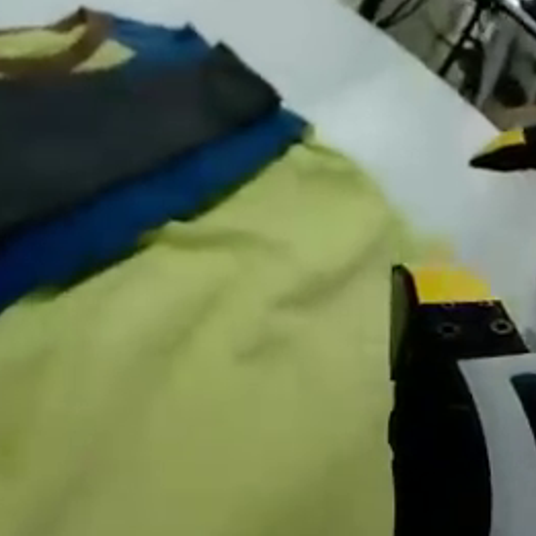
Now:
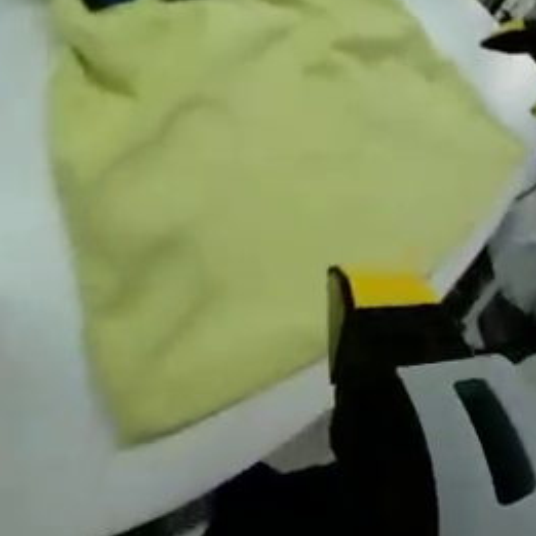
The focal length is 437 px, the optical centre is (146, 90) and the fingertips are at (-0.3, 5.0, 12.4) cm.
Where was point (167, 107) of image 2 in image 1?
[57, 483]
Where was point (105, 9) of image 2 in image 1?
out of view
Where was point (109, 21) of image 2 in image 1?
out of view
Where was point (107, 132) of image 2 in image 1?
out of view
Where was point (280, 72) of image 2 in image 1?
[206, 371]
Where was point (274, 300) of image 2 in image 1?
out of view
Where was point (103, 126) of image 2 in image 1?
out of view
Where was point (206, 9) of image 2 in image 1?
[104, 300]
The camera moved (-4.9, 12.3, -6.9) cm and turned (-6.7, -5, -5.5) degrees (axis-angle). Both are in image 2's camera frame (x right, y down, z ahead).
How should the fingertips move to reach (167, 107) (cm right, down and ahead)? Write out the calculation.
Match in image 1: (57, 483)
Lens distortion: too large to triangulate
Depth by eye ≈ 19.6 cm
Right of the camera = (x - centre x) · depth / focal length = (167 - 146) · 19.6 / 437 = 0.9 cm
Down from the camera = (y - centre y) · depth / focal length = (107 - 90) · 19.6 / 437 = 0.8 cm
Offset = (right, down, depth) - fingertips = (0.9, 0.8, 19.6) - (-0.3, 5.0, 12.4) = (1.2, -4.2, 7.2) cm
Would closing now pinch that exact spot? no
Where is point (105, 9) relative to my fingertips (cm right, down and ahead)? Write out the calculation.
Match in image 1: out of view, so can't triangulate
Depth by eye ≈ 23.4 cm
Right of the camera = (x - centre x) · depth / focal length = (105 - 146) · 23.4 / 437 = -2.2 cm
Down from the camera = (y - centre y) · depth / focal length = (9 - 90) · 23.4 / 437 = -4.3 cm
Offset = (right, down, depth) - fingertips = (-2.2, -4.3, 23.4) - (-0.3, 5.0, 12.4) = (-1.9, -9.3, 11.0) cm
Would closing now pinch that exact spot? no
